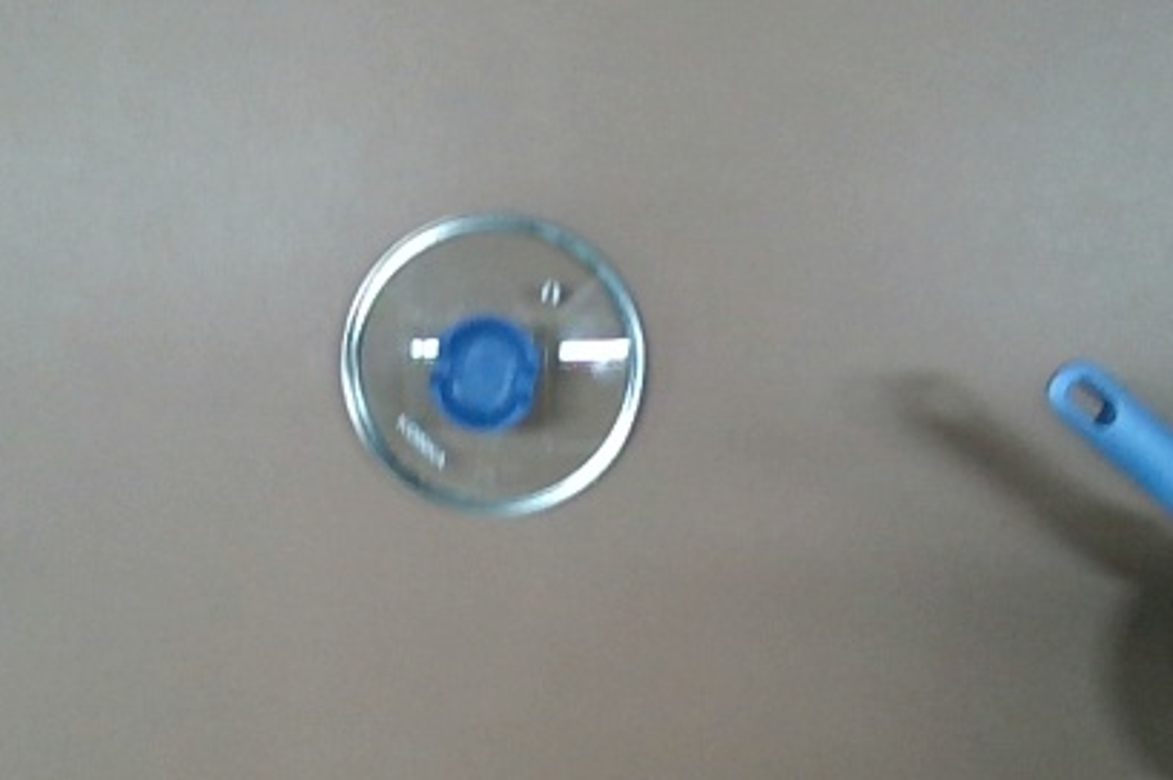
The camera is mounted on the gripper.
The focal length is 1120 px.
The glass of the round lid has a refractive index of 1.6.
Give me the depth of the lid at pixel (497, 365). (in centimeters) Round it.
59 cm.
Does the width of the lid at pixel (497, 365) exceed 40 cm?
No.
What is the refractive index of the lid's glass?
The lid's glass has a refractive index of 1.6.
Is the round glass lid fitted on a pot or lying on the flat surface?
The lid is lying on the flat surface, not on a pot.
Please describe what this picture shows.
A round clear glass lid with a blue knob sits on a plain brownish surface, with part of a blue handle and its shadow at the right.
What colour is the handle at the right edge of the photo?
The handle at the right edge is blue.
